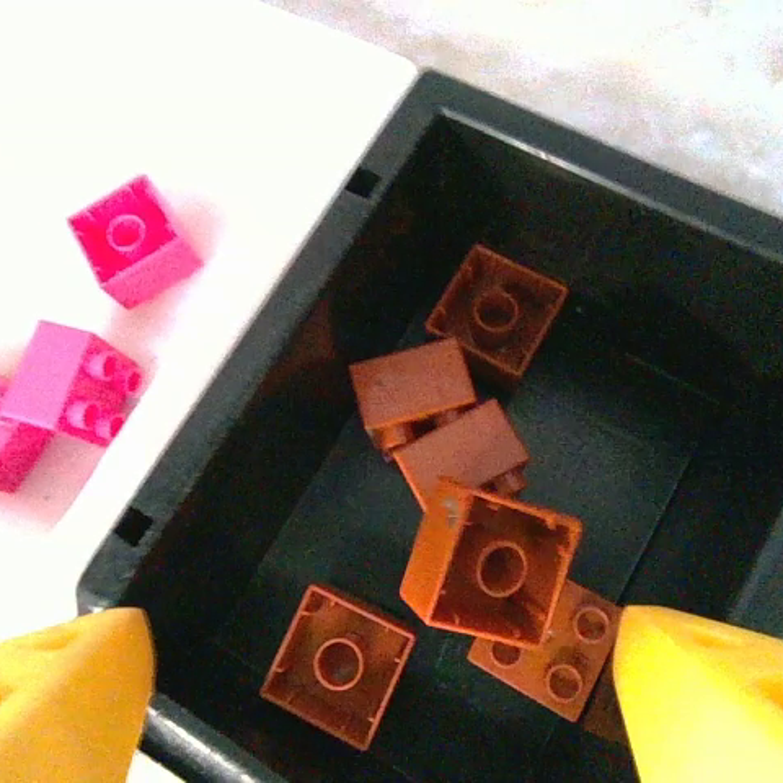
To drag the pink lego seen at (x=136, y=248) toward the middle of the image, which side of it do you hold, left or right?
right
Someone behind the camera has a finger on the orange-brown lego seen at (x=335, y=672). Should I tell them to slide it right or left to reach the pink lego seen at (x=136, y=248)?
left
